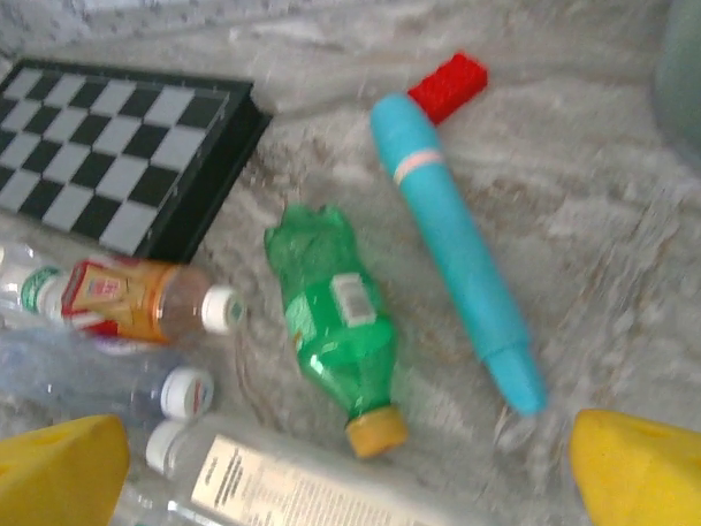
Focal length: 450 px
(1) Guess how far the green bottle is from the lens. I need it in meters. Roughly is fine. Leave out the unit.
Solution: 0.25
